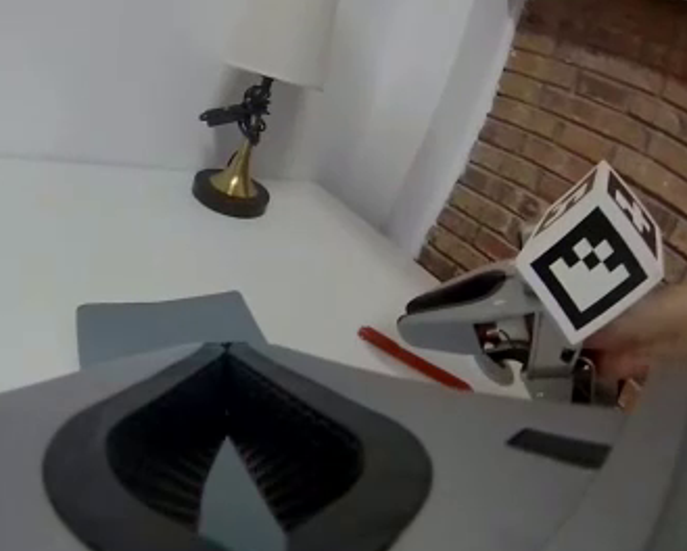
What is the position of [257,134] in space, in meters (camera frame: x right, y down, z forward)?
(-0.124, -0.216, 0.441)

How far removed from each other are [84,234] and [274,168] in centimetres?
44.2

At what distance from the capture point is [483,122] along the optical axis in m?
0.767

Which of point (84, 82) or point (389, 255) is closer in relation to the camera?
point (84, 82)

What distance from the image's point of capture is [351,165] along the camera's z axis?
78.7 cm

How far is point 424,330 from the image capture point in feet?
0.913

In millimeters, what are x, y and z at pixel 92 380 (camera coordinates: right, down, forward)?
(-60, 32, 65)

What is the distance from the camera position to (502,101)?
72.7cm

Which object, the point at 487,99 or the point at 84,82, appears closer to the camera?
the point at 84,82

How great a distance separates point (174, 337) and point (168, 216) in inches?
8.41

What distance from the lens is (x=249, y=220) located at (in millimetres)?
466

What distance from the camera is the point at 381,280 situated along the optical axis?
1.649 feet

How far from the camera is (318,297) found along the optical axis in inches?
15.70

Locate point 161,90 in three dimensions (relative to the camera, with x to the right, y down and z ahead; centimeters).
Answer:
(-27.4, -28.6, 37.5)

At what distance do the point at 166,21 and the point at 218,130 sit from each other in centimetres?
21.6

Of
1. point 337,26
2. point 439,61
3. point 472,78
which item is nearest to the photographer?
point 337,26

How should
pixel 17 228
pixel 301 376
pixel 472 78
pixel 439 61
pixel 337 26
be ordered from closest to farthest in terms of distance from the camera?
pixel 301 376 < pixel 17 228 < pixel 337 26 < pixel 439 61 < pixel 472 78

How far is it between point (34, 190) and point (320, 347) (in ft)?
1.325

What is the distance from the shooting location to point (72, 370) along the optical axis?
17.6 cm

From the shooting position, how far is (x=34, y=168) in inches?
11.32

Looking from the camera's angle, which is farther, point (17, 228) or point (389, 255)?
point (389, 255)

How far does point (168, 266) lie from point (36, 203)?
7.68 inches

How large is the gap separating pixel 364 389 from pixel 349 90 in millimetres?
704
